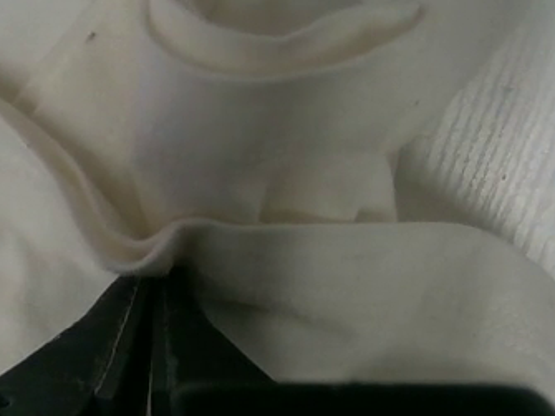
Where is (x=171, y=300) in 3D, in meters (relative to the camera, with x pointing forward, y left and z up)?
(0.117, 0.019, -0.017)

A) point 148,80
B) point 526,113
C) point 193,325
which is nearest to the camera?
point 193,325

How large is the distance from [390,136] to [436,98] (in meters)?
0.015

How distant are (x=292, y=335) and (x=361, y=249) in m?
0.025

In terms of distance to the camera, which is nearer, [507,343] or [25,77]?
[25,77]

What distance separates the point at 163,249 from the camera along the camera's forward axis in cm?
13.0

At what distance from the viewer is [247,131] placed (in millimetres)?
139

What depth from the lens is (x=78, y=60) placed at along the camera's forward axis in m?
0.140

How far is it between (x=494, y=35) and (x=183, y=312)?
0.337ft

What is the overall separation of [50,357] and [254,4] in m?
0.093

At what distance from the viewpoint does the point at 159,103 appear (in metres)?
0.137

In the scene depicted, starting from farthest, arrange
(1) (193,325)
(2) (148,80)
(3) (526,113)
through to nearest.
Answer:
(3) (526,113) > (2) (148,80) > (1) (193,325)

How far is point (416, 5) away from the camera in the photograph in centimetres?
14.7

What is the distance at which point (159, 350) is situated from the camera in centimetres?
9.4

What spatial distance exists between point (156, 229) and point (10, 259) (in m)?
0.039

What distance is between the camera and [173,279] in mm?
132

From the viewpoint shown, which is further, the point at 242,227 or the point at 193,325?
the point at 242,227

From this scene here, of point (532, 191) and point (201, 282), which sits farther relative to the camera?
point (532, 191)

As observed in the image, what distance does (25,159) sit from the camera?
13.8 cm

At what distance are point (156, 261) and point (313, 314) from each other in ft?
0.131

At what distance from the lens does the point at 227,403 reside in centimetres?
3.5

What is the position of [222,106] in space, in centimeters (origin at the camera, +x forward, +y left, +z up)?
(13.6, 1.2, 2.1)

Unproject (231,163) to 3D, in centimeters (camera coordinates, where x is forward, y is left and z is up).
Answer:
(14.1, 1.0, 1.0)
